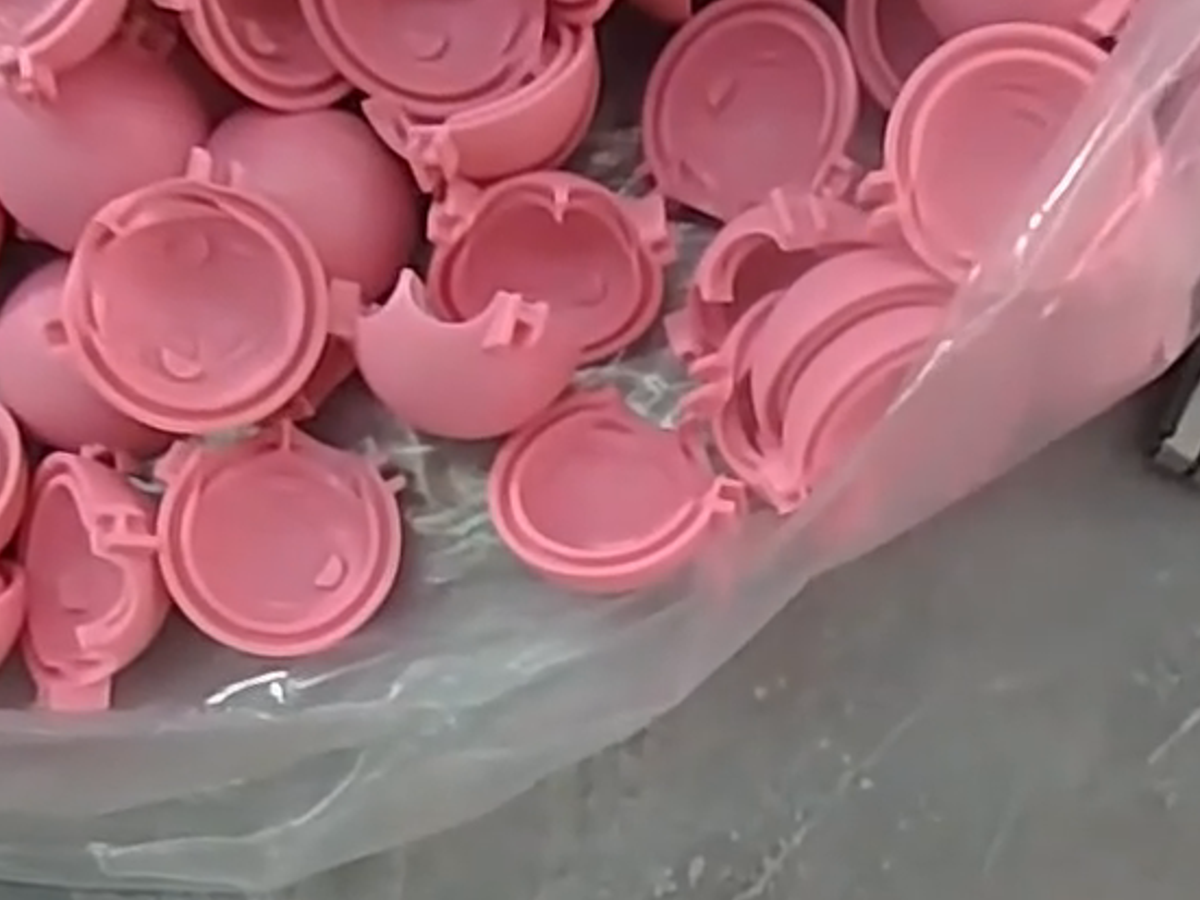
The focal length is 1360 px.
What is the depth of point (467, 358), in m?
0.164
